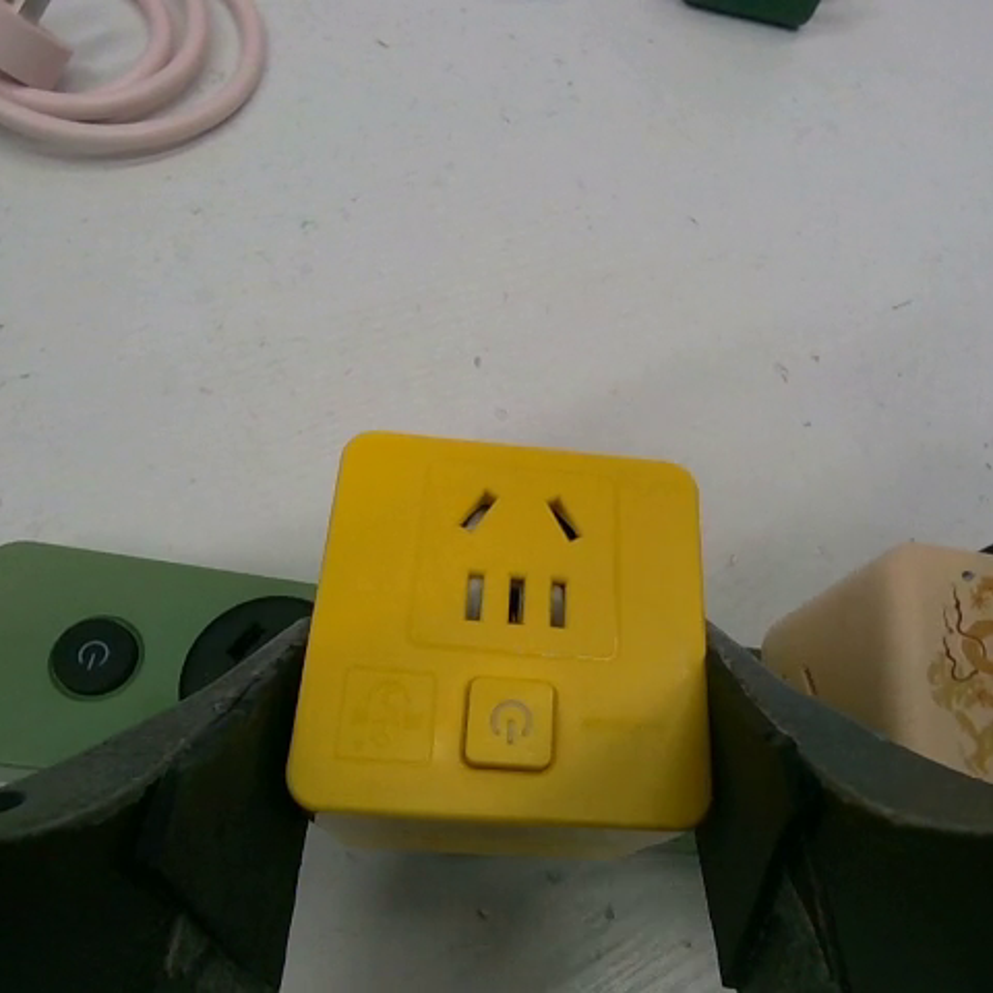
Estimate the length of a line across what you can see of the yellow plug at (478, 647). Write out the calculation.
Physical span ≈ 5.6 cm
Endpoints: (310, 635), (702, 665)
Apparent span = sqrt((702 - 310)^2 + (665 - 635)^2) = 393 px
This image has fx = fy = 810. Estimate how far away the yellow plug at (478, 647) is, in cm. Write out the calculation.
Depth = focal length * physical span / apparent span = 810 * 5.6 / 393 = 11.5 cm
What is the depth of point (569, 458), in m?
0.129
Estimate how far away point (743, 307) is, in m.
0.274
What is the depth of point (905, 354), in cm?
28.1
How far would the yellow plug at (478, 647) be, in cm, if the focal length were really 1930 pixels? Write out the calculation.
Depth = focal length * physical span / apparent span = 1930 * 5.6 / 393 = 27.5 cm
